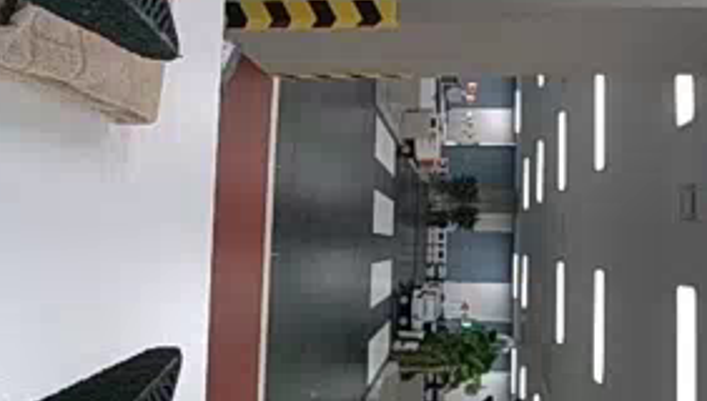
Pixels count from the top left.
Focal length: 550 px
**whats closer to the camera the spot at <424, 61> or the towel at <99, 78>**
The towel at <99, 78> is closer.

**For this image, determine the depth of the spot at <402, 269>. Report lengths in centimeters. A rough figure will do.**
Somewhere near 991 centimeters.

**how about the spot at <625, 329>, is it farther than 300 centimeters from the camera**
yes

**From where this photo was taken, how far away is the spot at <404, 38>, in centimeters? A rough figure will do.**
The camera is 239 centimeters from the spot at <404, 38>.

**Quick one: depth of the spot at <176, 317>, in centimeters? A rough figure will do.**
Close to 54 centimeters.

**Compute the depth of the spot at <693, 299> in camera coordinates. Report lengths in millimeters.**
That's 3539 millimeters.

